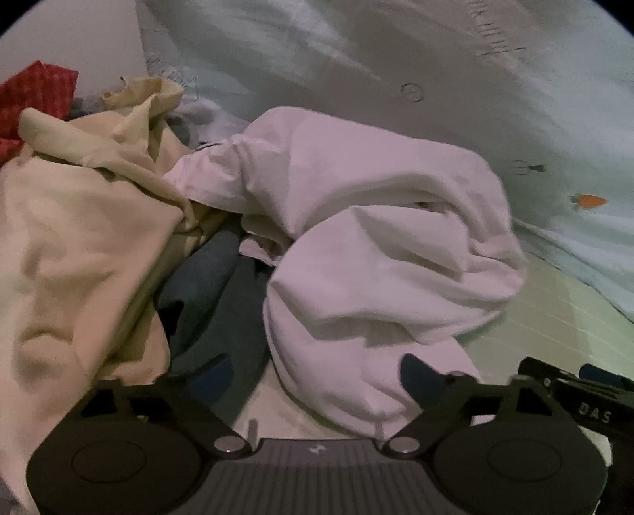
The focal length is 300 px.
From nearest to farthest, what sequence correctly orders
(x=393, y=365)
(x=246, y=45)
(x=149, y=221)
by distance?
1. (x=149, y=221)
2. (x=393, y=365)
3. (x=246, y=45)

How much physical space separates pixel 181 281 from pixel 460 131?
15.21 inches

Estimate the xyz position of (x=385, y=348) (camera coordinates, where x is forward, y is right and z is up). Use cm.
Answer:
(24.3, 5.4, -5.5)

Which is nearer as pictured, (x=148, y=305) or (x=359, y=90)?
(x=148, y=305)

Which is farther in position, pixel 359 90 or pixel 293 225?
pixel 359 90

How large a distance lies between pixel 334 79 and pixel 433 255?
0.292 meters

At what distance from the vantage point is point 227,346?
218mm

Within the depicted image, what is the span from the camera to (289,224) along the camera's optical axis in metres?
0.245

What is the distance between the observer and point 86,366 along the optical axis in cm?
13.1

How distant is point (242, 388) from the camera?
221 mm

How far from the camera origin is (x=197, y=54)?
1.132 feet

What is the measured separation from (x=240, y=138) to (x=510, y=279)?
1.040ft

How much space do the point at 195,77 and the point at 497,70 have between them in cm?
47.9

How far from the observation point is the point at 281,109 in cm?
27.2

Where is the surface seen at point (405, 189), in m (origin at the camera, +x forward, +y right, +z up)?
(0.254, 0.078, 0.088)

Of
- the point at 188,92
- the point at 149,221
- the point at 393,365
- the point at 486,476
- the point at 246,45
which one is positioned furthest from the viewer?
the point at 188,92

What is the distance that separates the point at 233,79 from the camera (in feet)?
1.252

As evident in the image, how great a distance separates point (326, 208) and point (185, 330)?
0.149m

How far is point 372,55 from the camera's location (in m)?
0.298

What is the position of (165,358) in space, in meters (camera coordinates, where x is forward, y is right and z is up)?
(0.177, -0.108, -0.051)

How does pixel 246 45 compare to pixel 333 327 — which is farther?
pixel 246 45

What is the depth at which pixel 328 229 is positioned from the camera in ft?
0.745

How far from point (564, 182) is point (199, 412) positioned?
1.632 ft
